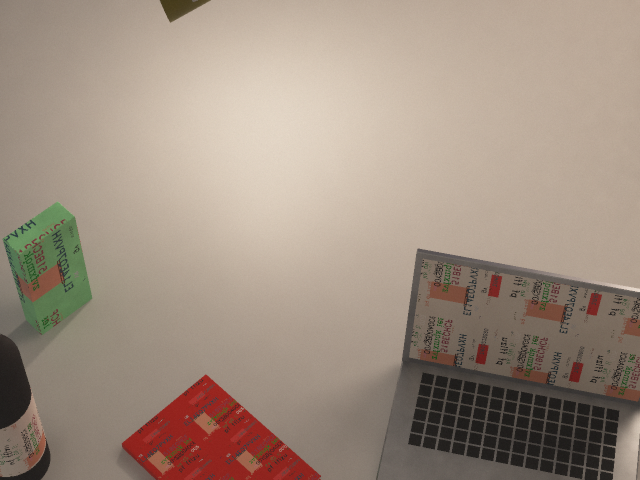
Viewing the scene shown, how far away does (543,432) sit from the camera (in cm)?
173.3

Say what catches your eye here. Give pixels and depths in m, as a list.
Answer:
- laptop [514,376]: 1.772 m

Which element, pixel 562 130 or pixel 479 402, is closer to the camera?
pixel 479 402

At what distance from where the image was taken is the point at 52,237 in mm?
1714

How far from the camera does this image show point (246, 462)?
1.701 metres

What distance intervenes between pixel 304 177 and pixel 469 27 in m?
0.429

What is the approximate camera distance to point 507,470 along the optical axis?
66.86 inches

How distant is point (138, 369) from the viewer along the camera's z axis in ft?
5.902

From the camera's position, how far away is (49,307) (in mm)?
1803

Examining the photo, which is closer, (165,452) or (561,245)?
(165,452)

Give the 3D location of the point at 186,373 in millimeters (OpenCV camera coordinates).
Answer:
(-180, 180, 1796)

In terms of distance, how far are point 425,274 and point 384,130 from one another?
44.1cm

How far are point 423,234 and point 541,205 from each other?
18.7 cm

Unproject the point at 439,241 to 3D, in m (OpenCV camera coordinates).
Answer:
(0.174, 0.002, 1.939)

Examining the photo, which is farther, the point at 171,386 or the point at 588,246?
the point at 588,246

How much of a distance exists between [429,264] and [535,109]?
1.738 ft

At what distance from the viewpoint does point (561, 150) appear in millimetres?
2051

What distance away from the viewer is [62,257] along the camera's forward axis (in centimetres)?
175.7
